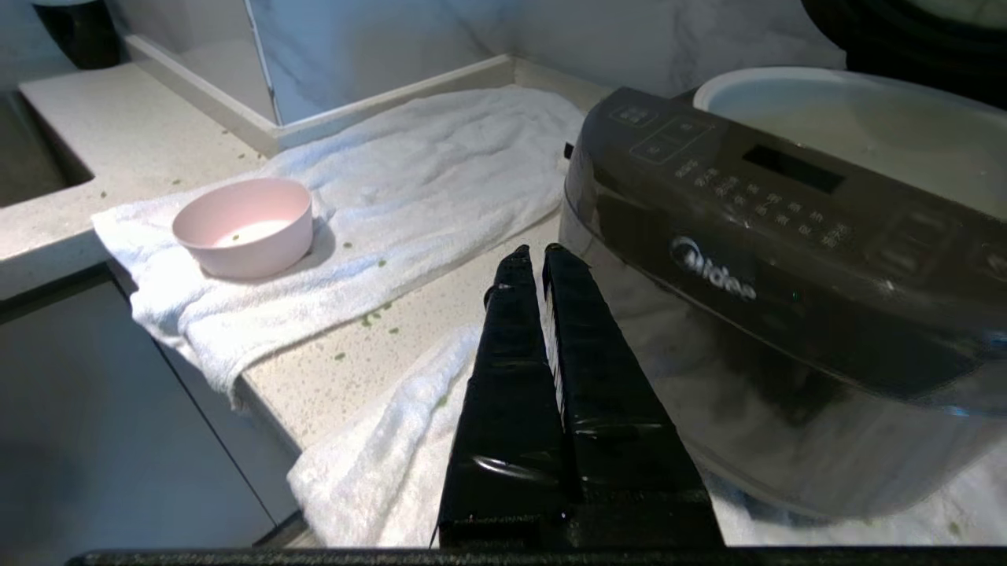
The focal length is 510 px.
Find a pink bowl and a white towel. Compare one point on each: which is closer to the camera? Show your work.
Pink bowl: at (242, 226), depth ≈ 49.8 cm
White towel: at (440, 174), depth ≈ 59.7 cm
Comparison: 49.8 < 59.7
Closer: pink bowl
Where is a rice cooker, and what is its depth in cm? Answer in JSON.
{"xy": [771, 268], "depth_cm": 19.0}
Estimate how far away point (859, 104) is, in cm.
40.9
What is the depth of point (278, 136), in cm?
58.3
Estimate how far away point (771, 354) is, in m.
0.204
